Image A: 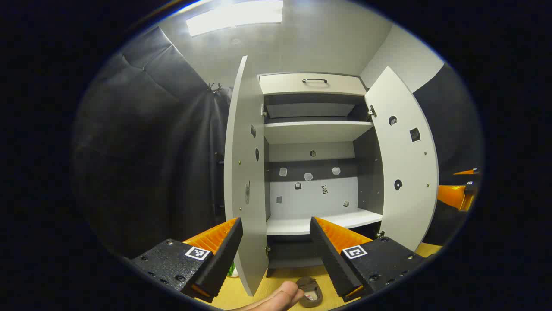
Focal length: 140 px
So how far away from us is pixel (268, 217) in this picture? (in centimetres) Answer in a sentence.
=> Its depth is about 61.2 cm.
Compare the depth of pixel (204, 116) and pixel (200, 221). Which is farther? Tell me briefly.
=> Looks like pixel (204, 116).
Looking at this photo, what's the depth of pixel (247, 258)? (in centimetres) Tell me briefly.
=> Estimated at 20.3 cm.
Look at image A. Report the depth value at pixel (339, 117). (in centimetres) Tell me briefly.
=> Looks like 72.7 cm.
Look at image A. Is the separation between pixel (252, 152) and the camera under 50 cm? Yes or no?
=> Yes
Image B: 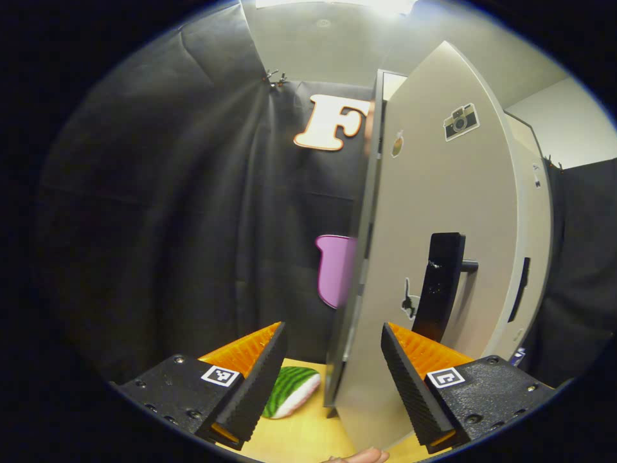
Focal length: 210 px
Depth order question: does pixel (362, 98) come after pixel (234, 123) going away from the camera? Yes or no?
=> Yes
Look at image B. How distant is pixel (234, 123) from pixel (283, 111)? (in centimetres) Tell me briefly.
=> Around 25.8 cm, point to point.
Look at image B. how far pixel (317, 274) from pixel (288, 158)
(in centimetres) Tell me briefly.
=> About 49.2 cm apart.
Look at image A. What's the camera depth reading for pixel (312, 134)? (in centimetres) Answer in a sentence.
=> It's 60.6 cm away.
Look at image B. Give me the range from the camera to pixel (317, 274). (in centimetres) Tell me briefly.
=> 71.2 cm or so.
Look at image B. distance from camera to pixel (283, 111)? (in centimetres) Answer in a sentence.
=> I'd say 72.7 cm.
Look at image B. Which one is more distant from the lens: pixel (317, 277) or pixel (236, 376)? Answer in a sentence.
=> That's pixel (317, 277).
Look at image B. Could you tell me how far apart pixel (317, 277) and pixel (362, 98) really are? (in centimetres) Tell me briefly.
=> About 85.5 cm, straight-line.
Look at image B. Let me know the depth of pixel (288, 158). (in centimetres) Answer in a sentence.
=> Pixel (288, 158) sits about 71.7 cm away.
